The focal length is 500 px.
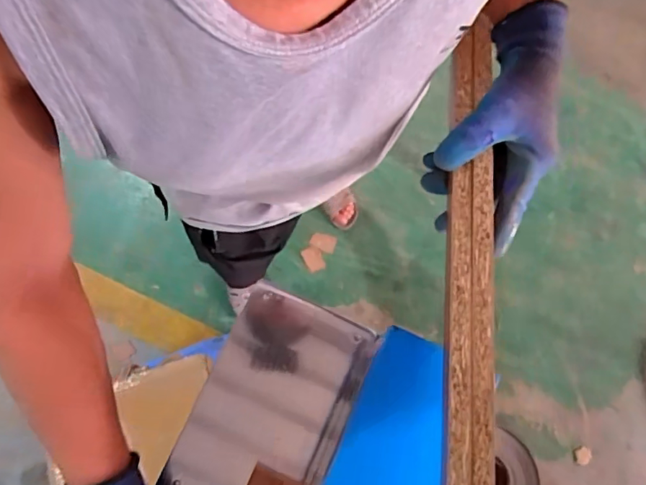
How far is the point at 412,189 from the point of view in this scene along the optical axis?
1589 mm

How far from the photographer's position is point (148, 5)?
20.6 cm

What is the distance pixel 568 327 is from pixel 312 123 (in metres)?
1.418

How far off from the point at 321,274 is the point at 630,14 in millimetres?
1530

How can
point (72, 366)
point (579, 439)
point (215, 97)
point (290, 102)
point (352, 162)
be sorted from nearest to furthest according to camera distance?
point (215, 97)
point (290, 102)
point (72, 366)
point (352, 162)
point (579, 439)

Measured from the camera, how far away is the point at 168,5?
8.15 inches

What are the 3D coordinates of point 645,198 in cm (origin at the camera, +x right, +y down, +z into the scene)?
(102.1, -14.0, 157.9)

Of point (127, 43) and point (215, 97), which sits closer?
point (127, 43)

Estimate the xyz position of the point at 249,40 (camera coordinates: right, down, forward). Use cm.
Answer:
(-3.4, -9.4, 23.4)

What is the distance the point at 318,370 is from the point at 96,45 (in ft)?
4.502

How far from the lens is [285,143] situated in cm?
36.3

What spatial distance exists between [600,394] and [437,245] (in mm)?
625

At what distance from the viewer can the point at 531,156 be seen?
0.407 meters

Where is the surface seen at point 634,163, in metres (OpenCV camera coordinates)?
(1.002, -0.254, 1.605)

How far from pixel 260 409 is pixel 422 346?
4.068ft

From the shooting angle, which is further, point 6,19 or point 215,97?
point 215,97

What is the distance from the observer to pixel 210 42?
0.740 ft

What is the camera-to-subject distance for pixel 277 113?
0.310 metres

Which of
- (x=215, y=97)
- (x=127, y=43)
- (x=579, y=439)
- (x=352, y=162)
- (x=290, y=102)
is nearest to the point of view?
(x=127, y=43)

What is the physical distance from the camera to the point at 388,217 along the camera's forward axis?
1.561m

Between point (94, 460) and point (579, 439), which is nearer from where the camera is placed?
point (94, 460)

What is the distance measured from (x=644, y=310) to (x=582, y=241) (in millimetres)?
268

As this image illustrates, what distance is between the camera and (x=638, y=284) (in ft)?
4.986
